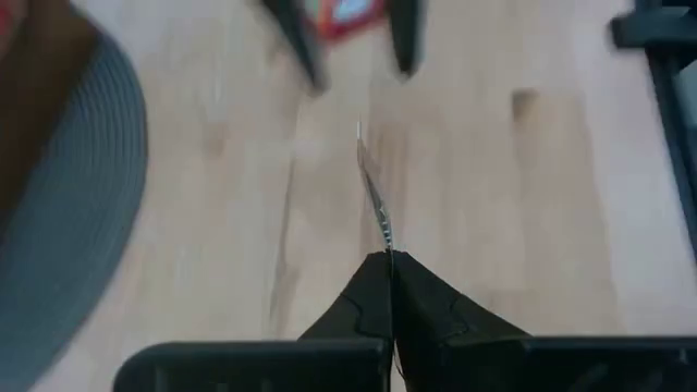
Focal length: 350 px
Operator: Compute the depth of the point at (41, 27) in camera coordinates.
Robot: 22.8 cm
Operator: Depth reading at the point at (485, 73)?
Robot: 24.1 cm
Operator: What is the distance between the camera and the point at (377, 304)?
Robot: 7.1 cm
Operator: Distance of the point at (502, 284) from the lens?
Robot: 19.6 cm
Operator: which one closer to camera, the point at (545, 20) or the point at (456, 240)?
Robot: the point at (456, 240)
